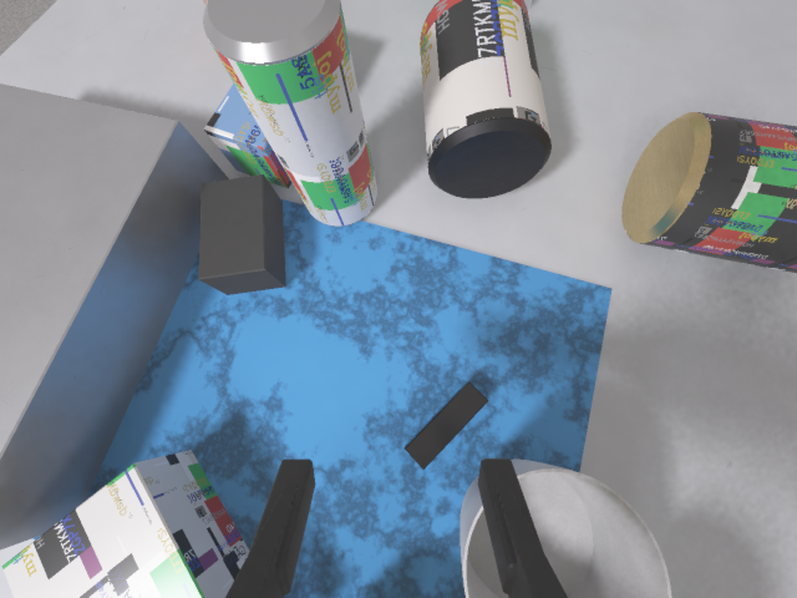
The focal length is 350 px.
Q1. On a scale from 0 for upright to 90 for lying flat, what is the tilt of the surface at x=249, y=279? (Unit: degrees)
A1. 0 deg

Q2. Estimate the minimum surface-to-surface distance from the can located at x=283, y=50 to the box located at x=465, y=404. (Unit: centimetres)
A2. 13 centimeters

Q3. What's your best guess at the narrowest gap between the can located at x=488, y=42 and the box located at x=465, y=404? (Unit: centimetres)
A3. 13 centimeters

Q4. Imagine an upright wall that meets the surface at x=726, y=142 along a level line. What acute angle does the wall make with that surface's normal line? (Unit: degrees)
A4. 2 deg

